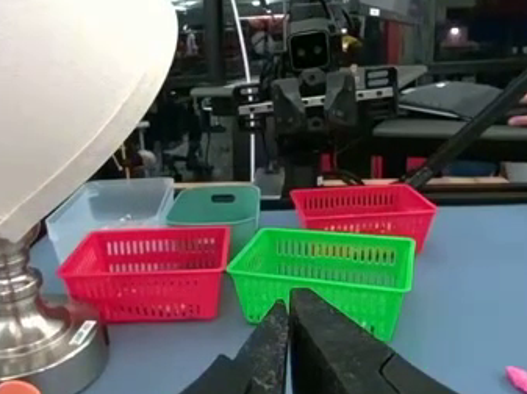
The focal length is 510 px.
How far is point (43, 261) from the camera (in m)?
0.596
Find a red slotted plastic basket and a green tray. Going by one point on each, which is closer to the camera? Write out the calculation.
Red slotted plastic basket: at (146, 274), depth ≈ 44.7 cm
Green tray: at (354, 268), depth ≈ 50.0 cm
Depths: 44.7 < 50.0
Closer: red slotted plastic basket
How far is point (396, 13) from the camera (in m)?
1.145
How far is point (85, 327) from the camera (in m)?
0.394
